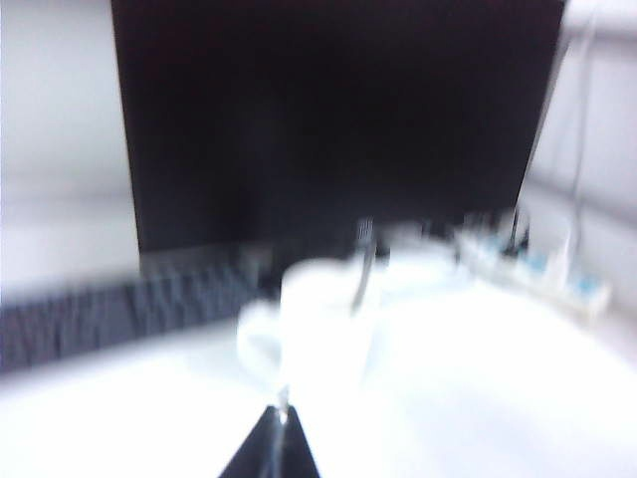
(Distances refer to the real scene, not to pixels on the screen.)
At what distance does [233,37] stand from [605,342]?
0.644 meters

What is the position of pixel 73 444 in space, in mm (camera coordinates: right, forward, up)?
(-198, 354, -160)

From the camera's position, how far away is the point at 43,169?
562 millimetres

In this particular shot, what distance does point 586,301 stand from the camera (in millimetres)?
701

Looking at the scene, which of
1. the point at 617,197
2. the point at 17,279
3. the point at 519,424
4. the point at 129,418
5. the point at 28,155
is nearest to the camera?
the point at 129,418

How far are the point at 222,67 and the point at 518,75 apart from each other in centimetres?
37.4

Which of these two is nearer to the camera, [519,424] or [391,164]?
[519,424]

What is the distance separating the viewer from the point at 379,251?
0.695 meters

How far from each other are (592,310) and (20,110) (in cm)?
82.4

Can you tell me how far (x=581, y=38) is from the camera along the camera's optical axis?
765 mm

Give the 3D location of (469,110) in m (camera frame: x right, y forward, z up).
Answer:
(0.177, 0.563, 0.162)

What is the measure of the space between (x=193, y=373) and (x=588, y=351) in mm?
454

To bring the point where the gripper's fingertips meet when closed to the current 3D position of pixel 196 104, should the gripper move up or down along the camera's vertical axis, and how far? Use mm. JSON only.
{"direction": "up", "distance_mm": 164}

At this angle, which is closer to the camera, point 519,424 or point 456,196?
point 519,424

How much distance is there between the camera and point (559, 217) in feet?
2.748

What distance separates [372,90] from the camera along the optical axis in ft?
1.614

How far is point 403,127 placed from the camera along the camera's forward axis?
1.746 ft

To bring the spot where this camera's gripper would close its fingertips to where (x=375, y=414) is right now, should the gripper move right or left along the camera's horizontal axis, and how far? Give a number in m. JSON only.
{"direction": "right", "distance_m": 0.054}

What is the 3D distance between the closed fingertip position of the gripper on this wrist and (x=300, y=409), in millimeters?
337

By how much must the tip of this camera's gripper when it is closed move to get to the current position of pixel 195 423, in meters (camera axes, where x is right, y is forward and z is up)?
(-0.102, 0.291, -0.118)

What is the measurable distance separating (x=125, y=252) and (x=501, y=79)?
545 millimetres

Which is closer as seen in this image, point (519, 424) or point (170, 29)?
point (170, 29)

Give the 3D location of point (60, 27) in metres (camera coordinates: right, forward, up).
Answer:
(-0.297, 0.504, 0.237)

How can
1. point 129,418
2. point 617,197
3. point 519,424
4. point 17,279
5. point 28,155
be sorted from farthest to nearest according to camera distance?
1. point 617,197
2. point 28,155
3. point 17,279
4. point 519,424
5. point 129,418

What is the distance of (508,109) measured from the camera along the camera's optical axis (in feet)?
1.939

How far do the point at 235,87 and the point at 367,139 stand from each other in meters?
0.164

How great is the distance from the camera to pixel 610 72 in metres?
0.731
